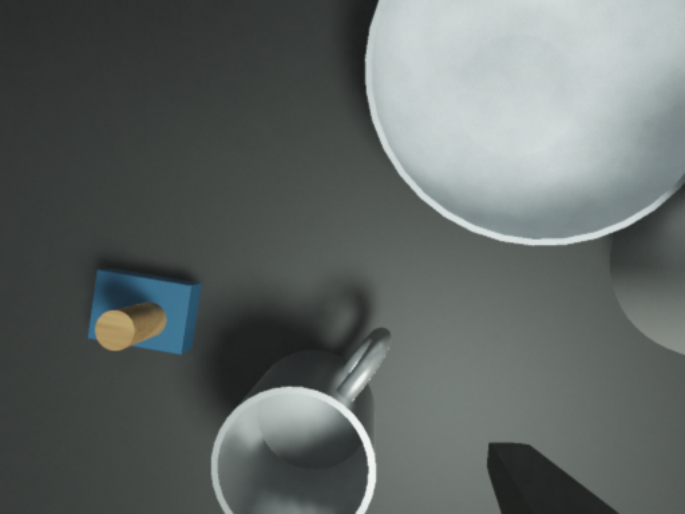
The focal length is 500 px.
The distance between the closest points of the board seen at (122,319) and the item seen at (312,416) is 5.0 cm.
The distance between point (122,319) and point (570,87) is 29.3 cm.
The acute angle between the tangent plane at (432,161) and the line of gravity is 50°.
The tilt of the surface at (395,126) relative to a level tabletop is 56°.
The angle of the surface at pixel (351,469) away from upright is 0°.
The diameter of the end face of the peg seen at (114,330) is 2.2 cm.
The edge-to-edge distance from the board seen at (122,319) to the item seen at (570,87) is 14.3 cm.
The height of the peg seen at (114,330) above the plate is 4.1 cm.
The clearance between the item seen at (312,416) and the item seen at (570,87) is 6.8 cm.
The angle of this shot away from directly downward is 4°.
